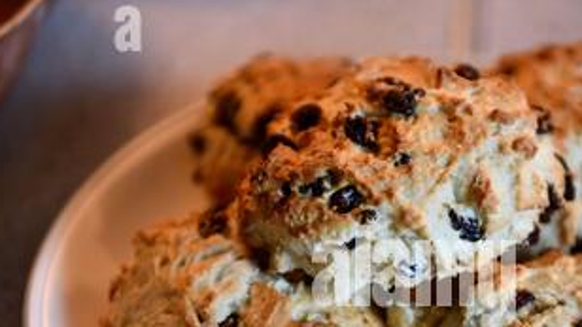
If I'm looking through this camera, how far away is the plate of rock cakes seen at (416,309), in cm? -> 39
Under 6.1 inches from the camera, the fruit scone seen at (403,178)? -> No
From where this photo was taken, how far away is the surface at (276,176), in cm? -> 38
